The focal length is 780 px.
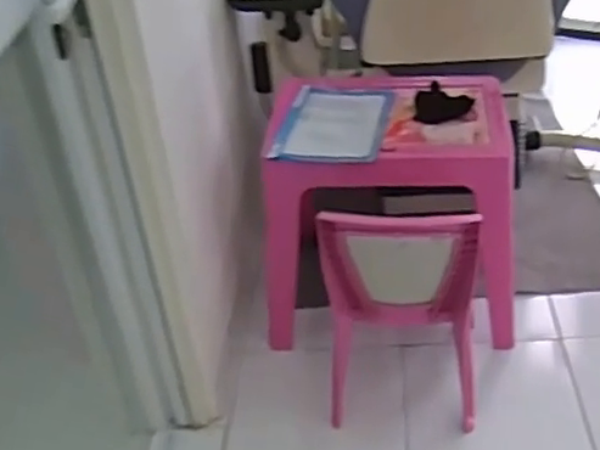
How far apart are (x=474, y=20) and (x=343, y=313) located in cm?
72.0

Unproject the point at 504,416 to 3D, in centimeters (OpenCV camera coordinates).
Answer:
(46.9, 44.0, 176.5)

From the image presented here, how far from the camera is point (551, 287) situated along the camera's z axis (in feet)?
6.68

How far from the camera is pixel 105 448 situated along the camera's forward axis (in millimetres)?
1744

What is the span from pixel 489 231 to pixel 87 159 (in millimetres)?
861

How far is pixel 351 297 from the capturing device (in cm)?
158.6

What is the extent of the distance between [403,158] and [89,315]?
71.3 cm

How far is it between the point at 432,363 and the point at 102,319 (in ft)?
2.52

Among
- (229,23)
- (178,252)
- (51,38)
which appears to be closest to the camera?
(51,38)

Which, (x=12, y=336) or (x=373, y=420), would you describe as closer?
(x=12, y=336)

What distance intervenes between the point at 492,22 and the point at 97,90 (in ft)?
2.94

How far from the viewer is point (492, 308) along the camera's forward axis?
1783 mm

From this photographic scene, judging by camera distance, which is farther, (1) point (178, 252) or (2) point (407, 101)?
(2) point (407, 101)

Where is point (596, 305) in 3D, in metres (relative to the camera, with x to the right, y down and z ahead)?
(0.989, 0.271, 2.523)

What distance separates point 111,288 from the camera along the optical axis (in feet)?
5.12

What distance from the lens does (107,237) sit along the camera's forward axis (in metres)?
1.49

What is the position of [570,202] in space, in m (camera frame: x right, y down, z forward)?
(0.827, -0.068, 2.319)

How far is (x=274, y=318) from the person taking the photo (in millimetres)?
1910

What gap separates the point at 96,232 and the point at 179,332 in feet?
1.02

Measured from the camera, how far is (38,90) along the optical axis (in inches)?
49.99

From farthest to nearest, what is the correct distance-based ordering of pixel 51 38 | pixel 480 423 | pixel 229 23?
pixel 229 23, pixel 480 423, pixel 51 38

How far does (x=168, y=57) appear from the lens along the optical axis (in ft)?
4.63

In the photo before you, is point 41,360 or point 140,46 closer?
point 140,46
